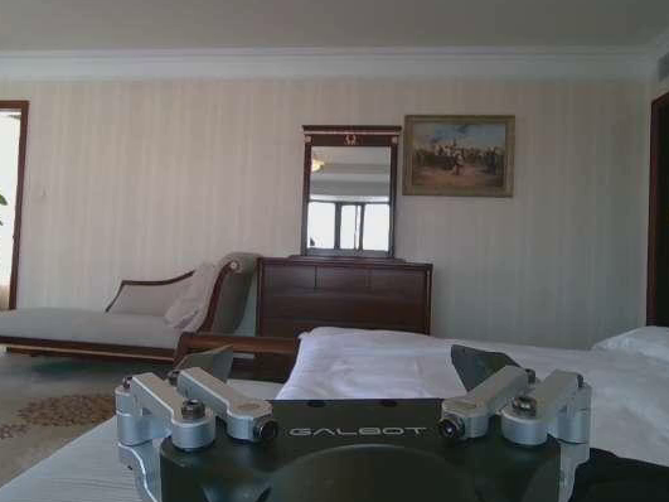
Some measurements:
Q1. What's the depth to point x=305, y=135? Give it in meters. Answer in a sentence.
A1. The depth of point x=305, y=135 is 3.68 metres.

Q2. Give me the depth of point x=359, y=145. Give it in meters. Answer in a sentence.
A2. Point x=359, y=145 lies at roughly 3.69 metres from the camera.

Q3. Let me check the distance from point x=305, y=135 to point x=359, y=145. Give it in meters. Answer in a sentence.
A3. Measured in 3D, the distance from point x=305, y=135 to point x=359, y=145 is 0.41 metres.

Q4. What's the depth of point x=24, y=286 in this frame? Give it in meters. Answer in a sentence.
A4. The range from the camera to point x=24, y=286 is 3.90 metres.

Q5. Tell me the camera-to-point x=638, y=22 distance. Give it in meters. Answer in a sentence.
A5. Point x=638, y=22 appears at a camera distance of 3.22 metres.

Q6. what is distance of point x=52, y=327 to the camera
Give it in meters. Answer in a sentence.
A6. The distance from the camera to point x=52, y=327 is 3.16 metres.

